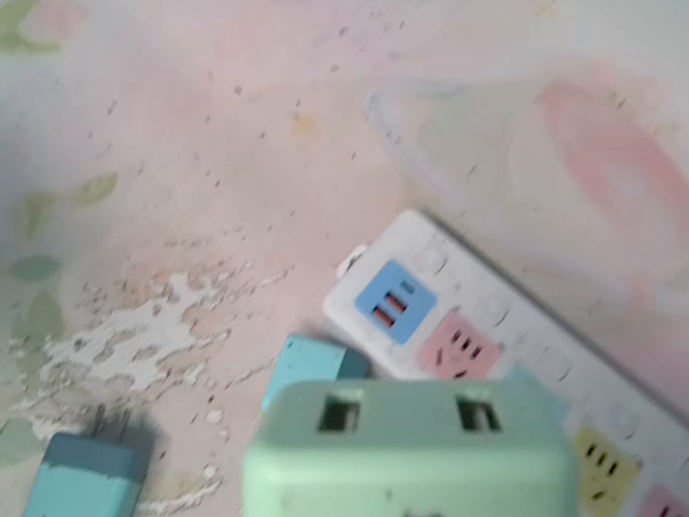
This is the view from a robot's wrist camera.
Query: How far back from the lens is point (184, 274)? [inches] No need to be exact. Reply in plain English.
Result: The distance from the camera to point (184, 274) is 15 inches.
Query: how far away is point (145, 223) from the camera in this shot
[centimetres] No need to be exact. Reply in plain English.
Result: In this image, the depth of point (145, 223) is roughly 38 centimetres.
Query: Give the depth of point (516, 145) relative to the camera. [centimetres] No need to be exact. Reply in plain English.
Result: The camera is separated from point (516, 145) by 42 centimetres.
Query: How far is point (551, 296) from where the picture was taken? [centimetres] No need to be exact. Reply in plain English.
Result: The camera sees point (551, 296) at a depth of 37 centimetres.
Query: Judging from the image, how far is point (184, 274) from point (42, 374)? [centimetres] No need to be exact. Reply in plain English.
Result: Point (42, 374) lies at a distance from point (184, 274) of about 9 centimetres.
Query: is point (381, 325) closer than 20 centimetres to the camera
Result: no
